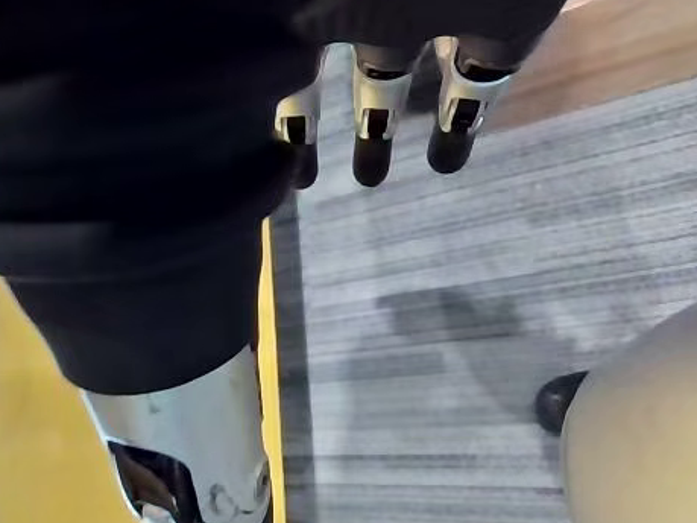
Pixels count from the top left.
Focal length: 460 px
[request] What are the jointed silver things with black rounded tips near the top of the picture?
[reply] Robotic fingers
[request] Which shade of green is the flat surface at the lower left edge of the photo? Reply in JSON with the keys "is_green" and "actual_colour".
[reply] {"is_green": false, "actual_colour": "yellow"}
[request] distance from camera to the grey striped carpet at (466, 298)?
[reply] Around 59.9 centimeters.
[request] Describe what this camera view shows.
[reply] Black and silver robotic fingers and a dark hand hang over a floor covered in grey, streaky carpet. A silver and black robot part and a bright yellow surface are at the lower left, and a smooth pale rounded object is at the lower right. A brownish surface shows in the upper right corner.
